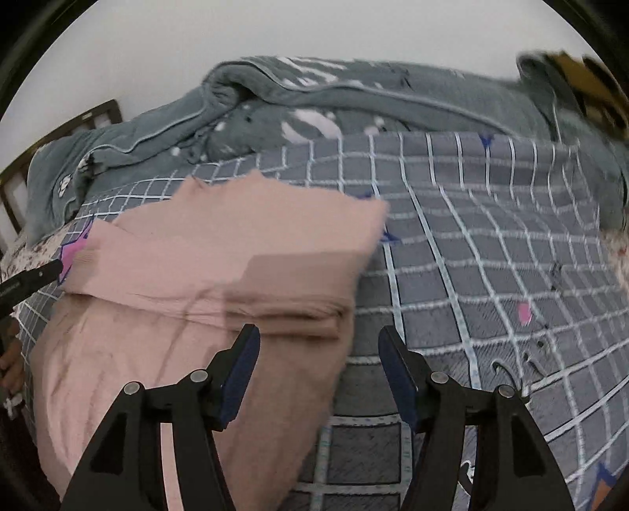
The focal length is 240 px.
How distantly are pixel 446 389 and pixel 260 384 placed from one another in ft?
0.32

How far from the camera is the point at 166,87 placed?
0.61 meters

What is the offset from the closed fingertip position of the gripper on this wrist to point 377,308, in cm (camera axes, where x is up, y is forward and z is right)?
(0.8, 3.7, 4.0)

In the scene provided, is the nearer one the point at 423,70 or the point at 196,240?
the point at 196,240

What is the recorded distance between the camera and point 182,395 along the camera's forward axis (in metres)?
0.06

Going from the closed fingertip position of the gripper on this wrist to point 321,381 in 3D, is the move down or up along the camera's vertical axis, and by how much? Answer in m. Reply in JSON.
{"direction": "down", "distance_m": 0.025}

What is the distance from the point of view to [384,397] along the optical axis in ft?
0.38

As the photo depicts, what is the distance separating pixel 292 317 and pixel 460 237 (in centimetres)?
17.1

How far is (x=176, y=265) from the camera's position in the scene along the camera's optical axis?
7.28 inches

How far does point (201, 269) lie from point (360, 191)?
202 mm

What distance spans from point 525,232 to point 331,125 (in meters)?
0.30

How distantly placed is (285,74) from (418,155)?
0.29m

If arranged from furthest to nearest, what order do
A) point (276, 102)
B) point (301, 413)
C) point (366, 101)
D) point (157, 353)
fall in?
1. point (276, 102)
2. point (366, 101)
3. point (157, 353)
4. point (301, 413)

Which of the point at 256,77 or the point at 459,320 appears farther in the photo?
the point at 256,77

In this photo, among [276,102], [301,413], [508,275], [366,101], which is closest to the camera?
[301,413]

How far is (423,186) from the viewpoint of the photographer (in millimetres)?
275

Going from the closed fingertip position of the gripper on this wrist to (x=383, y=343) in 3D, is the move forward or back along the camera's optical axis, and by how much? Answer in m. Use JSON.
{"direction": "back", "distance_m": 0.025}

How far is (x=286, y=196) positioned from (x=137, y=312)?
198 millimetres

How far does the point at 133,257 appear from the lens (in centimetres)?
19.7

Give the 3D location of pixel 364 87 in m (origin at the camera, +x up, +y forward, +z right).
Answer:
(0.285, 0.299, 0.071)

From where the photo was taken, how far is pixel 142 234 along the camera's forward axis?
243 millimetres

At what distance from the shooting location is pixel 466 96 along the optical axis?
267 millimetres

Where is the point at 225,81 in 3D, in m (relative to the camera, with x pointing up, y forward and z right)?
(0.334, 0.314, -0.167)

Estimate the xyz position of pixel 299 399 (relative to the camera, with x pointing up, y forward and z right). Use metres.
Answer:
(-0.069, 0.114, -0.010)

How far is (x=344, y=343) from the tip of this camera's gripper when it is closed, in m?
0.02

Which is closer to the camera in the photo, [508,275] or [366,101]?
[508,275]

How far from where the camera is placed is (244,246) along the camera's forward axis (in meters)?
0.20
